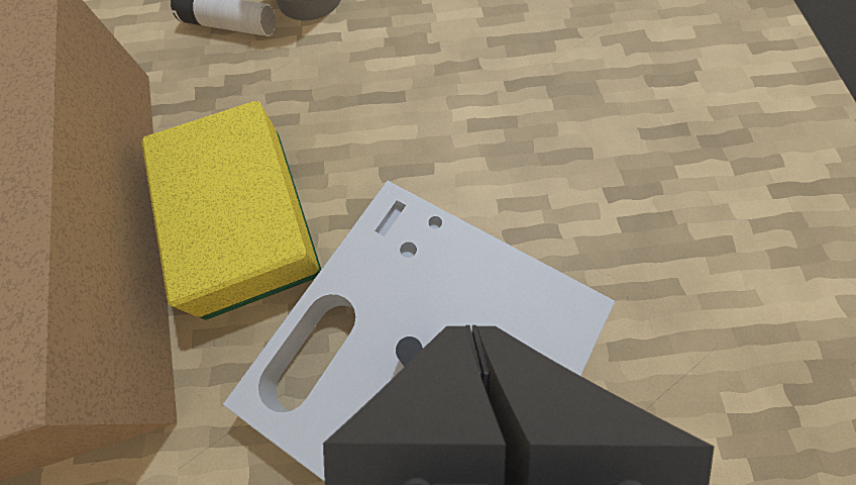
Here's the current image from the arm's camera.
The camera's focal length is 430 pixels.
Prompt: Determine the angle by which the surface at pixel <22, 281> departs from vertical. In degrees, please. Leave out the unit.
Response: 90

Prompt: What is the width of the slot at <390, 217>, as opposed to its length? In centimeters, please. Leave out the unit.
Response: 0.6

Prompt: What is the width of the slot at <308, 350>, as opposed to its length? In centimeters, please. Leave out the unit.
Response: 2.5

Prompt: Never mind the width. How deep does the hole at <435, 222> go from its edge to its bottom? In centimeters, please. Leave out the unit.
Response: 0.6

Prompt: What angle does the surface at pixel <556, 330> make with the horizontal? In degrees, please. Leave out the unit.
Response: 0

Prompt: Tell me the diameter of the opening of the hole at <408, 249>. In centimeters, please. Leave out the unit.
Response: 0.9

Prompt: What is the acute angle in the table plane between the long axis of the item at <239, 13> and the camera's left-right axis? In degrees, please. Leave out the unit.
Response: 14

